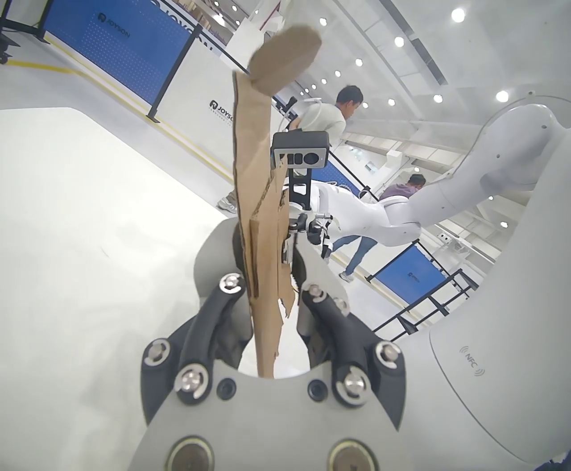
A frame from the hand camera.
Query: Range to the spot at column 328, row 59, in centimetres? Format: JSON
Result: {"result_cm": 533.6}
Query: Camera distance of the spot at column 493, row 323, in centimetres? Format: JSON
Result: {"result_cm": 24.6}
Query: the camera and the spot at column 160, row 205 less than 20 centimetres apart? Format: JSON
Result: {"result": false}
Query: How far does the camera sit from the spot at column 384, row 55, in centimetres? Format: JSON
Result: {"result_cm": 429.9}
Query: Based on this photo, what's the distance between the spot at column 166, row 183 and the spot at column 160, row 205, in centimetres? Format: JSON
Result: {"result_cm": 10.8}
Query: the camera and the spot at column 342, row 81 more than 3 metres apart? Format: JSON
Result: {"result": true}
